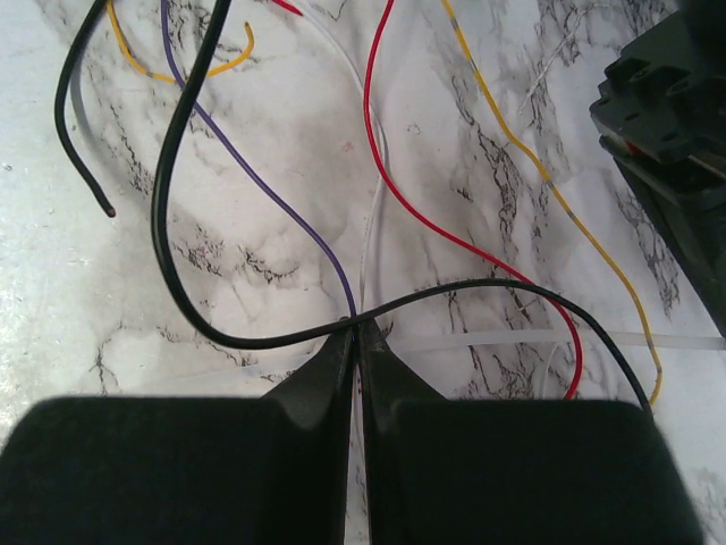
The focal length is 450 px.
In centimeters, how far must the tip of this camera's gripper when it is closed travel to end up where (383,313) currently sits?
2.1

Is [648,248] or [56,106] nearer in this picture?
[56,106]

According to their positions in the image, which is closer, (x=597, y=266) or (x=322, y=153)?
(x=322, y=153)

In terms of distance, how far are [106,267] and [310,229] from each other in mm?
68

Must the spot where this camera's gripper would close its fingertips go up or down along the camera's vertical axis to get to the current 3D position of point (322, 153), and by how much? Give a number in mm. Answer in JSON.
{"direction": "up", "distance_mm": 62}

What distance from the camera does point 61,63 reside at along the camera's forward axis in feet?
0.466

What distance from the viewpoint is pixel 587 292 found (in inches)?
7.50

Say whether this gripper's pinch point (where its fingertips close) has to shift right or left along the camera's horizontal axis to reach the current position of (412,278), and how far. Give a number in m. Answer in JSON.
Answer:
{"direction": "right", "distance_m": 0.024}

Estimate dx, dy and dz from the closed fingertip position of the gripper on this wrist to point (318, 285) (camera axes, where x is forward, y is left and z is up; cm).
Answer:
(1.1, 1.1, 1.4)

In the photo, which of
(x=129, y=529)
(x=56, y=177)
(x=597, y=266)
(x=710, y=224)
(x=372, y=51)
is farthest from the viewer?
(x=597, y=266)

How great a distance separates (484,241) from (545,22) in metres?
0.102

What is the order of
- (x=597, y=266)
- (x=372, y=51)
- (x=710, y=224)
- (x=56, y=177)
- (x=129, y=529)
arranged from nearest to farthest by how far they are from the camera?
(x=129, y=529), (x=710, y=224), (x=56, y=177), (x=372, y=51), (x=597, y=266)

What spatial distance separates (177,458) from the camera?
0.031 meters

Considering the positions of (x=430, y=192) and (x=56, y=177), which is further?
(x=430, y=192)

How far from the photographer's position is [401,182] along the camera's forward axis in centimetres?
17.0

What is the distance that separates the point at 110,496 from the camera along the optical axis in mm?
29

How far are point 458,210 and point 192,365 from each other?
0.372 ft

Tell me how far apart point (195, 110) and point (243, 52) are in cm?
2.8

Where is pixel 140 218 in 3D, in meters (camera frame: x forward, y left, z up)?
(0.146, 0.074, 0.019)

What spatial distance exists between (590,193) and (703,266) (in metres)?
0.088

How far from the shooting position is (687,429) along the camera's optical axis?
0.660 ft

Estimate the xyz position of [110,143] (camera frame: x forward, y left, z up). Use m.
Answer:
(0.145, 0.083, 0.043)

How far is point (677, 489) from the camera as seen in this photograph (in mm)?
30

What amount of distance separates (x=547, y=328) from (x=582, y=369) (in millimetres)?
25

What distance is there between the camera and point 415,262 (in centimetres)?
17.0

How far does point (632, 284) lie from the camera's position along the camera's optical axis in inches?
7.76

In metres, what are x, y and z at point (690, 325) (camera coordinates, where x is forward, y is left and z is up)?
(0.205, -0.151, -0.023)
